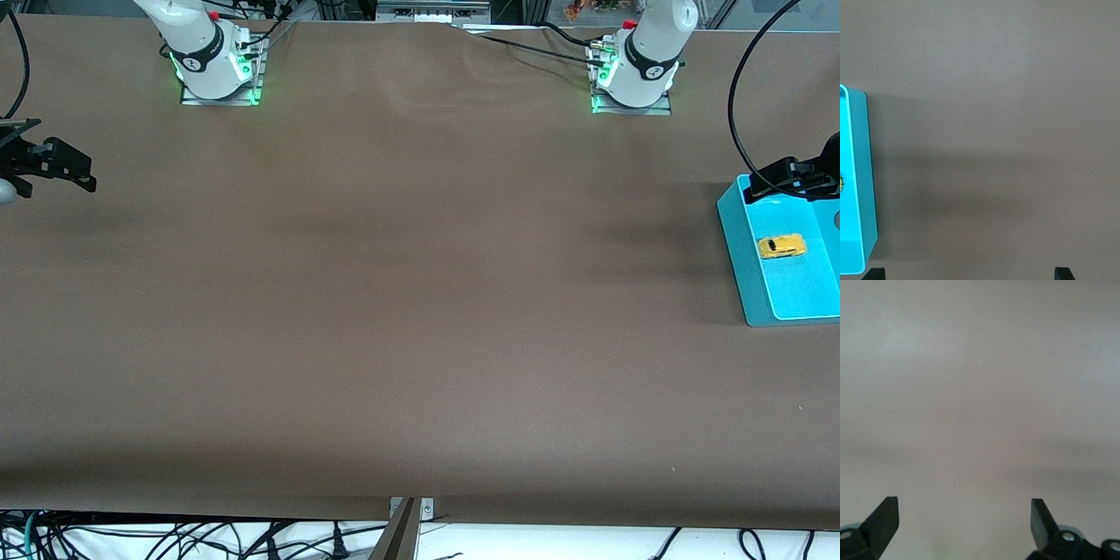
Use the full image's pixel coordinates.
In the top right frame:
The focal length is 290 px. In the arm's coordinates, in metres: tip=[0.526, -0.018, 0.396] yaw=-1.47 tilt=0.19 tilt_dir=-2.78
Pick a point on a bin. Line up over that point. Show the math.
Bin: at (862, 175)
Where the gripper would land: (972, 140)
Error right in the image ≈ -0.188 m
Error up in the image ≈ -0.039 m
Image right, in the arm's axes = (cos(yaw), sin(yaw)) = (cos(-1.47), sin(-1.47)) = (0.101, -0.995)
Image up, in the arm's axes = (-sin(yaw), cos(yaw)) = (0.995, 0.101)
Move = error right · image right + error up · image up = -0.188 · (0.101, -0.995) + (-0.039) · (0.995, 0.101) = (-0.058, 0.183) m
Target = tip + move = (0.526, -0.018) + (-0.058, 0.183) = (0.468, 0.165) m
Distance to move = √((-0.058)² + 0.183²) = 0.192 m
Lined up before moving (within 0.02 m)? 0.192 ≥ 0.02, so no
